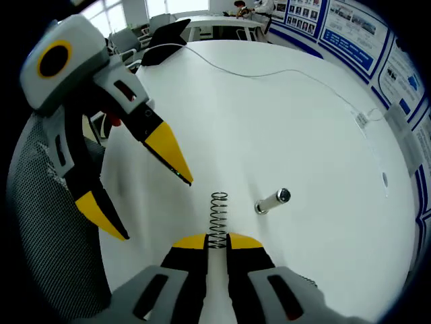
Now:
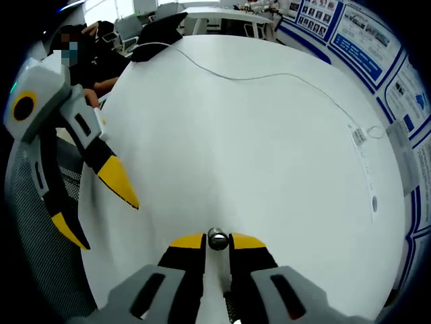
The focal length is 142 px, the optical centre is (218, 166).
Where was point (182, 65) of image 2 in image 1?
[194, 65]
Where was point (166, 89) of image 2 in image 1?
[185, 85]
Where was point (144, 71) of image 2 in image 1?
[157, 73]
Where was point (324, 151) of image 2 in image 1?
[334, 133]
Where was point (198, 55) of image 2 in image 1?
[207, 57]
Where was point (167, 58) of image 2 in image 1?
[179, 59]
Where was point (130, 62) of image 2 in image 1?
[140, 67]
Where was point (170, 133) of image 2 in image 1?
[198, 121]
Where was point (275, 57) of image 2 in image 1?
[276, 56]
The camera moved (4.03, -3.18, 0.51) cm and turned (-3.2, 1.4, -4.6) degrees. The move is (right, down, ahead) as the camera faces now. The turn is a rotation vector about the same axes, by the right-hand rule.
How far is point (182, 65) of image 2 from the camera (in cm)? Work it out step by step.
Same point in image 1: (194, 65)
Lens distortion: too large to triangulate
Depth ≈ 26.7 cm
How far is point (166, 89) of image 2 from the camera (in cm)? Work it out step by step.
Same point in image 1: (185, 85)
Lens distortion: too large to triangulate
Depth ≈ 22.9 cm
